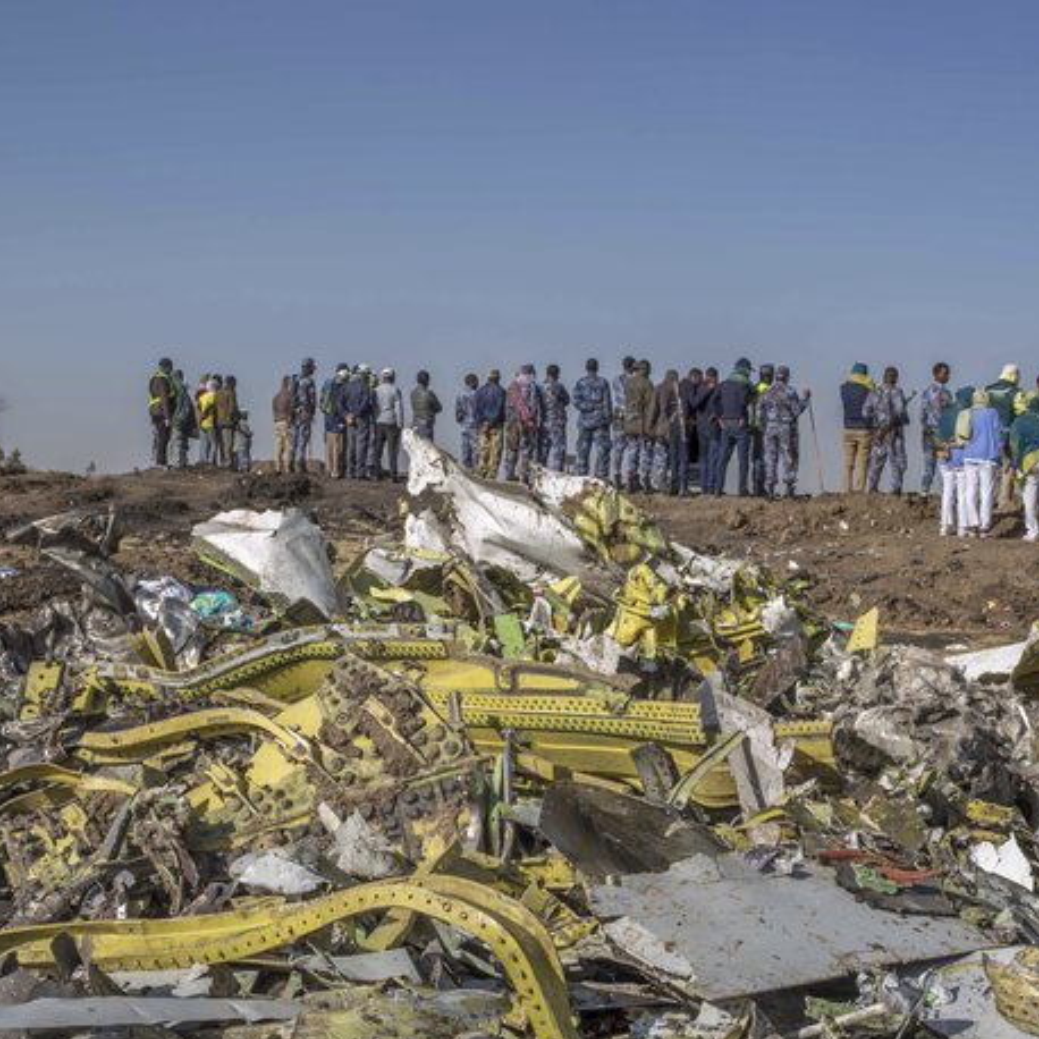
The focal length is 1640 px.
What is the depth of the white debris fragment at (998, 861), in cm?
554.3
